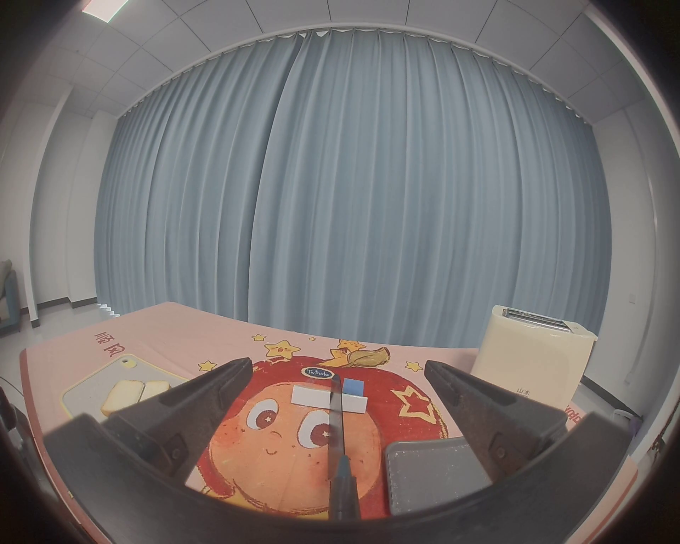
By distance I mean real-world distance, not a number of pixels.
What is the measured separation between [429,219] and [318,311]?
77.9 cm

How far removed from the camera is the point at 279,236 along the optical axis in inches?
38.88

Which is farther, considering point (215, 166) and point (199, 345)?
point (215, 166)

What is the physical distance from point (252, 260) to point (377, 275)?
2.240ft

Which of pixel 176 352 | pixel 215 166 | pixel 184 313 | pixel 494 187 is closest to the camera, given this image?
pixel 176 352

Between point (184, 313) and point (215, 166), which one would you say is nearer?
point (184, 313)

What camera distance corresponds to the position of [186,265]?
110.3 centimetres

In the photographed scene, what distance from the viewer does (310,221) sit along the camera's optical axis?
0.992 meters

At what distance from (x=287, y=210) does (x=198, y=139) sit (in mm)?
976

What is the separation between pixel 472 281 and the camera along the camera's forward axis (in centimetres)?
90.1

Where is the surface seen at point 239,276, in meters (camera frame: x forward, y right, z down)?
(1.004, -0.592, 0.026)

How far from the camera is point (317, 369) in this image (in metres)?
0.346

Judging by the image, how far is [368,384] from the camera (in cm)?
31.1

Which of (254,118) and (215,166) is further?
(215,166)

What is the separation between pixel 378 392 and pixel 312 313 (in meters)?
0.770

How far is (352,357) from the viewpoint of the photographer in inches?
15.91

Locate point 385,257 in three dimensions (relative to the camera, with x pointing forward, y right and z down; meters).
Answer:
(0.930, 0.237, -0.078)

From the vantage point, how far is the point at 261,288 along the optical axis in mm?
1003

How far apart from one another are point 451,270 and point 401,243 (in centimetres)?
33.9

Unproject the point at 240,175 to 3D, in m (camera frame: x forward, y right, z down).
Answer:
(0.946, -0.595, -0.583)

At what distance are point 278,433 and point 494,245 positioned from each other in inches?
48.52

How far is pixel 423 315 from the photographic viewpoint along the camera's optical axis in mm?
940

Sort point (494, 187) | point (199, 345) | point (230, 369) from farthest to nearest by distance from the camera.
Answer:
point (494, 187) → point (199, 345) → point (230, 369)
